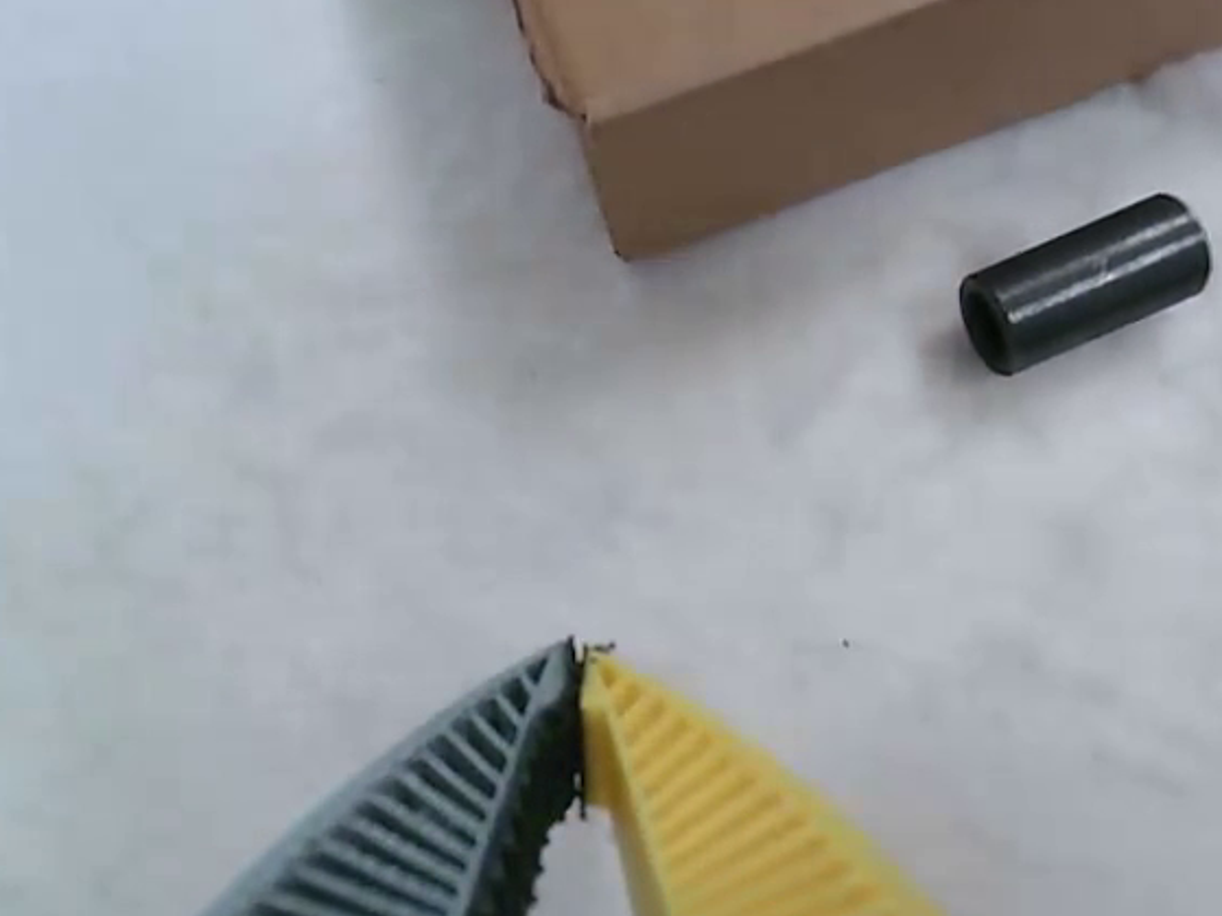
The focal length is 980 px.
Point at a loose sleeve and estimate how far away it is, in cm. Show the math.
Location: (1085, 280)
Endpoints: (1065, 235), (1108, 333)
Apparent size = √((1108 − 1065)² + (333 − 235)²) = 107 px
True size ≈ 1.7 cm
Depth = focal length × true size ÷ apparent size = 980 × 1.7 ÷ 107 = 15.6 cm
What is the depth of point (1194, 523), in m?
0.156
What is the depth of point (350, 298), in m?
0.195
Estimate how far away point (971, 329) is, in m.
0.170
